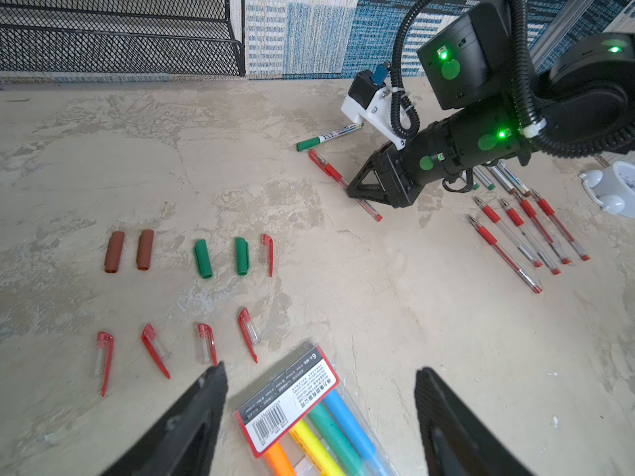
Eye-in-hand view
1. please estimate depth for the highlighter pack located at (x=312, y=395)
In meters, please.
approximately 0.253 m
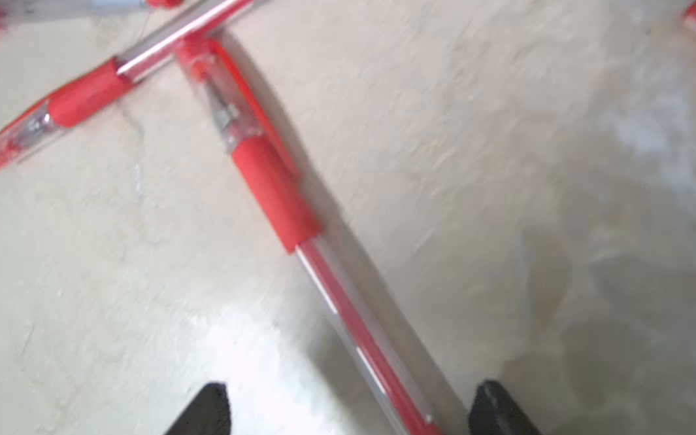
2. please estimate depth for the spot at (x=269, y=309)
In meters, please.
approximately 0.123 m
